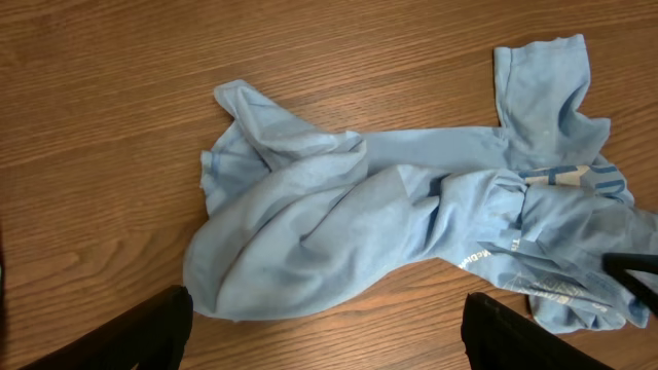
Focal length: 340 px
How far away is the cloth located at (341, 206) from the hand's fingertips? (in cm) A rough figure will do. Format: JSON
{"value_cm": 21}
